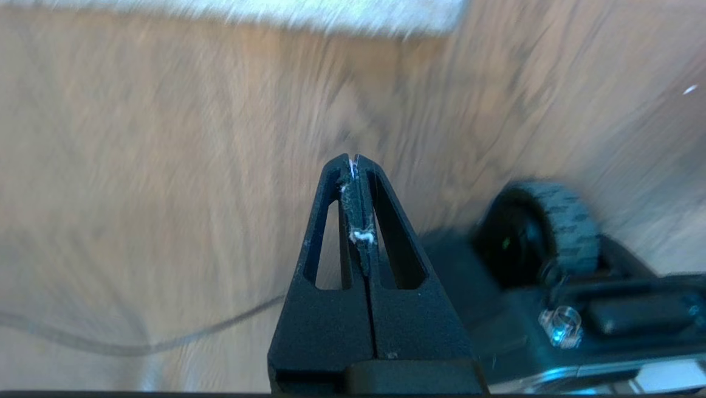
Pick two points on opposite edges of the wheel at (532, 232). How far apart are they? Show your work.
True size ≈ 15.4 cm
Opposite edges: (475, 235), (597, 230)
Size in the image = √((597 − 475)² + (235 − 230)²) = 122 px
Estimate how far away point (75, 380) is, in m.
0.797
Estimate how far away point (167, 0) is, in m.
0.305
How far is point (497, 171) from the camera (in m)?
0.511
